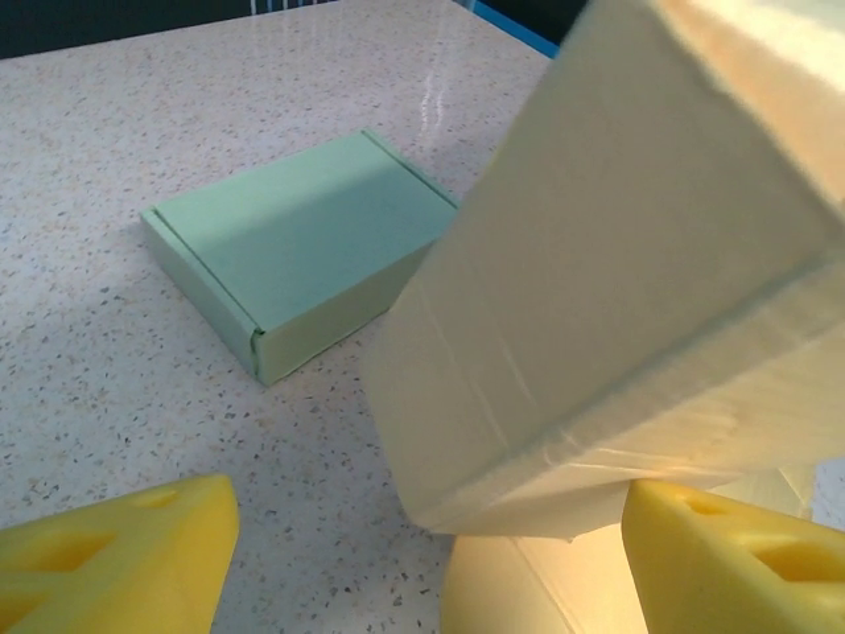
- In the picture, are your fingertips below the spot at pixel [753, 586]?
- No.
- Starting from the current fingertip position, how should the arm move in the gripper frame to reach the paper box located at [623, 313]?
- Go 0.025 metres right, 0.043 metres up and 0.008 metres back.
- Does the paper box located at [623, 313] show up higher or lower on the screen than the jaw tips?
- The paper box located at [623, 313] is higher in the image.
